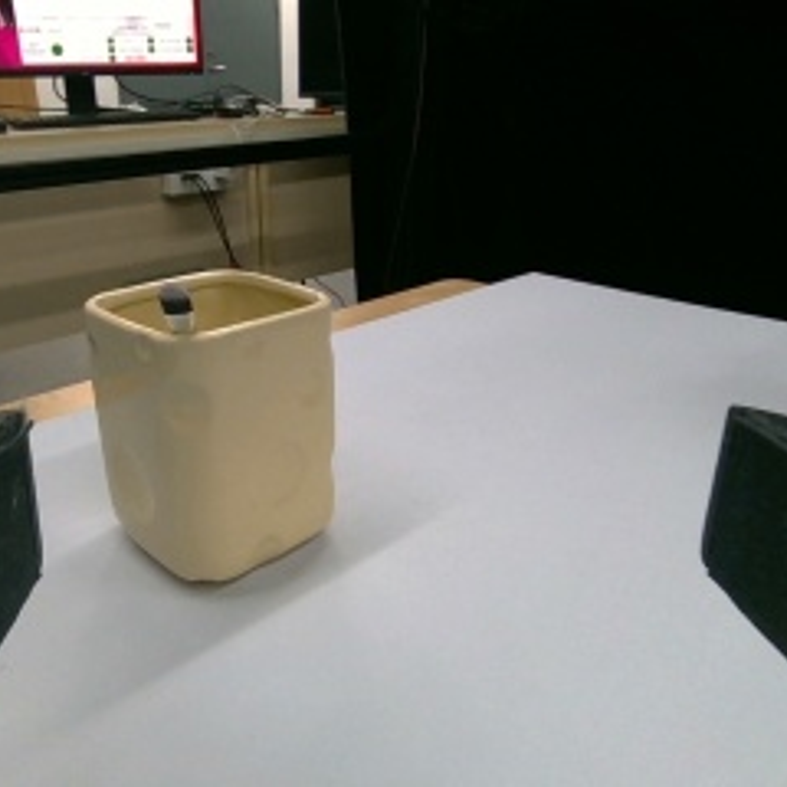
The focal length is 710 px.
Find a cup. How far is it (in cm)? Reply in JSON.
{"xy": [214, 427], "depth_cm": 26.0}
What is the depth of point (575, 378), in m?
0.483
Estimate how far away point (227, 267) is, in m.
1.797
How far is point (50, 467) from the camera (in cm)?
39.7
